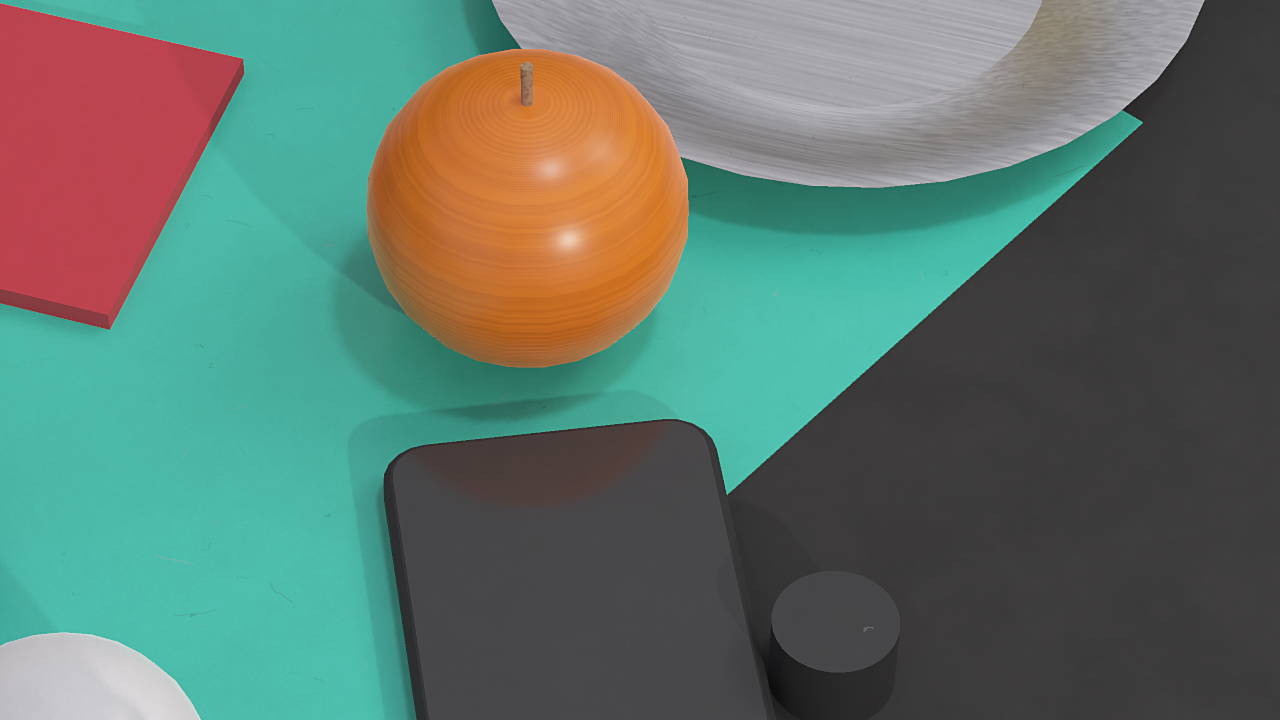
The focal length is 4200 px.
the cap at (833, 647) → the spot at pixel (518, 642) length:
2.5 in.
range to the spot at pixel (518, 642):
32.6 in.
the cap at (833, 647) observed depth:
32.2 in.
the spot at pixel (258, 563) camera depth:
33.5 in.
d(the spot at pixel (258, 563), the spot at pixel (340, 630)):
1.0 in.
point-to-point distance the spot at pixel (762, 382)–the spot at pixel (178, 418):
4.8 in.
